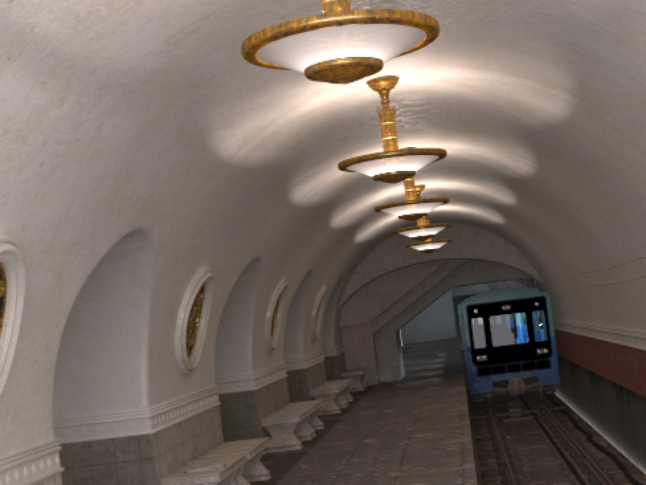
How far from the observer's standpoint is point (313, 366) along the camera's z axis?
81.0 ft

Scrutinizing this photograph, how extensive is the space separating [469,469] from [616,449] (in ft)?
26.0

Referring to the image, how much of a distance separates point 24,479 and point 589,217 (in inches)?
379

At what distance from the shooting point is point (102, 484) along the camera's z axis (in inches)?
458

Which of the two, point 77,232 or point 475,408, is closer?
point 77,232

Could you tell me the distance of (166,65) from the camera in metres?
7.84

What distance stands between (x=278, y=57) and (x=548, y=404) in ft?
85.0

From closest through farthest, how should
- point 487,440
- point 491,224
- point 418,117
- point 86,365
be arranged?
1. point 86,365
2. point 418,117
3. point 487,440
4. point 491,224

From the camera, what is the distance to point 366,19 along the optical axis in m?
5.52

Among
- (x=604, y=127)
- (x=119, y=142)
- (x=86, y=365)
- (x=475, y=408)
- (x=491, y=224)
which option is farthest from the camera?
(x=475, y=408)

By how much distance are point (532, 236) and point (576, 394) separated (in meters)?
5.13

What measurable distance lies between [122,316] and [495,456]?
11367mm

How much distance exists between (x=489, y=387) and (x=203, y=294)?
15.5 meters

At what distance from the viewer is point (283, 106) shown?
10.7 m

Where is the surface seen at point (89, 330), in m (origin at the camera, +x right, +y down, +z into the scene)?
(-2.29, 0.87, 11.61)

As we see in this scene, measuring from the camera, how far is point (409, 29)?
5.77 meters

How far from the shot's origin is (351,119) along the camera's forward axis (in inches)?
495

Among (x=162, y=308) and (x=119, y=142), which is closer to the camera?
(x=119, y=142)

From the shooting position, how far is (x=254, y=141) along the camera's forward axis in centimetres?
1130

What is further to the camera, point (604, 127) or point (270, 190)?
point (270, 190)

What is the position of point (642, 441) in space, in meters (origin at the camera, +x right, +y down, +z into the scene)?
(4.83, 3.00, 17.39)

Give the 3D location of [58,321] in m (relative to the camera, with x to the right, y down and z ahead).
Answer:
(-1.99, 0.60, 8.94)

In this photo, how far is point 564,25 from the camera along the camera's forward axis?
26.5 feet
